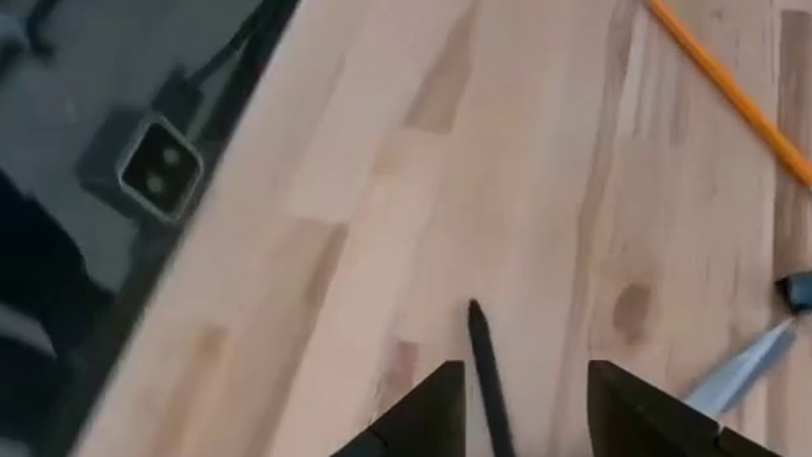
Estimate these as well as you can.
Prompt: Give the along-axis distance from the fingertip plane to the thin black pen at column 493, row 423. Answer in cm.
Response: 10.7 cm

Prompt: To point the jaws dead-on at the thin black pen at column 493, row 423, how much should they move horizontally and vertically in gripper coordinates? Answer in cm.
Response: Left by 0.6 cm; down by 8.5 cm

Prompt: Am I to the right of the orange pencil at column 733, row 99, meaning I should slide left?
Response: Nope

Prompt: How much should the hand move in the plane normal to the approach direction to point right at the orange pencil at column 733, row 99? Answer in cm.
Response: Right by 13.1 cm; up by 5.0 cm

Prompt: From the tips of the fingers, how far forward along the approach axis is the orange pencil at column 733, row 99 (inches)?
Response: 8.9 in

